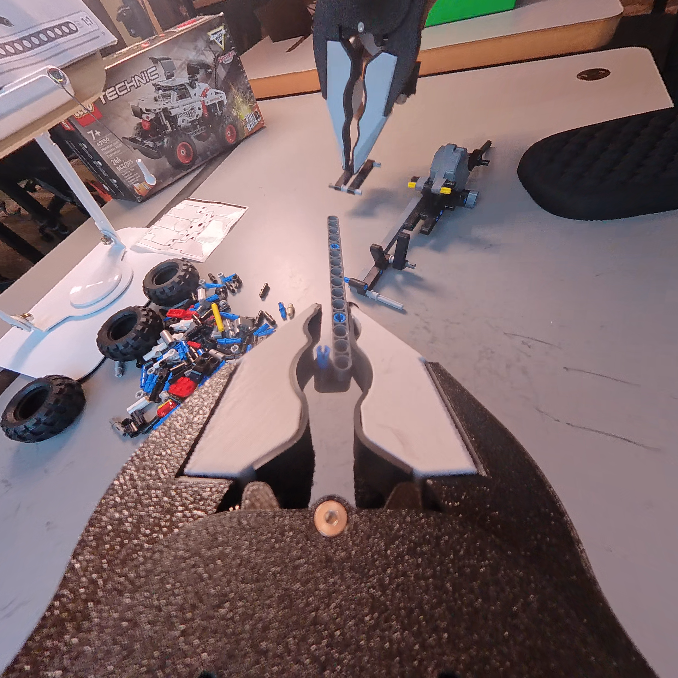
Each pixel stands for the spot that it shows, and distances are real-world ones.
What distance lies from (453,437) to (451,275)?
0.203 meters

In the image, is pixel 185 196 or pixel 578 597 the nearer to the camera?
pixel 578 597

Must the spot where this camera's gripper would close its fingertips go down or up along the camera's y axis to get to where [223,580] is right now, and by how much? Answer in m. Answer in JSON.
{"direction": "down", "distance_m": 0.052}

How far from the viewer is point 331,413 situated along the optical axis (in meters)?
0.201

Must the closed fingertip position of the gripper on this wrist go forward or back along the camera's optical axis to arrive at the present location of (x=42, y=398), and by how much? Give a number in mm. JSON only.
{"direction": "forward", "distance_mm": 97}

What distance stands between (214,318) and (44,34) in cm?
26.6

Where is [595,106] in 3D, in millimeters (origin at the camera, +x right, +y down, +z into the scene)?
(302, -273, 334)

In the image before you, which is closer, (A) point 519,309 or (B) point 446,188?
(A) point 519,309

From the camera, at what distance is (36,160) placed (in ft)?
4.753

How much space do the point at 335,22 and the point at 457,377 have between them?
11.89 inches

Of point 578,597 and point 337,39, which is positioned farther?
point 337,39

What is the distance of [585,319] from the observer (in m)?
0.199

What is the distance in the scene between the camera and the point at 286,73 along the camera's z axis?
55.8 cm

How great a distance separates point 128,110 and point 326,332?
17.54 inches

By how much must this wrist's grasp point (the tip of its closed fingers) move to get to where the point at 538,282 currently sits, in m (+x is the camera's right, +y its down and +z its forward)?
(0.157, -0.030, 0.071)

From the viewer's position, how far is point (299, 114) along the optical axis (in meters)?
0.521

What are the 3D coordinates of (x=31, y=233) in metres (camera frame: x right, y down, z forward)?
(-2.230, -0.764, 2.061)

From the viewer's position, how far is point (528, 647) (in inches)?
1.52

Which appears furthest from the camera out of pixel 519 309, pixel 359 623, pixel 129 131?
pixel 129 131

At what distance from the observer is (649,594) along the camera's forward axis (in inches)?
4.92

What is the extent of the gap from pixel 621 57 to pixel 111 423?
73.6cm

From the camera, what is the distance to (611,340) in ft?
0.615

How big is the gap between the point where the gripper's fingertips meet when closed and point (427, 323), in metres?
0.100

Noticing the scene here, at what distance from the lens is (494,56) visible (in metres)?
0.446

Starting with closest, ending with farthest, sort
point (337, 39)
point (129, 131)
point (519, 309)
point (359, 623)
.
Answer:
point (359, 623) → point (519, 309) → point (337, 39) → point (129, 131)

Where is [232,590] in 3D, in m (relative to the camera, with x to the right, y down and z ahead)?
(-0.016, 0.038, 0.043)

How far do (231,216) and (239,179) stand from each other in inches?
4.00
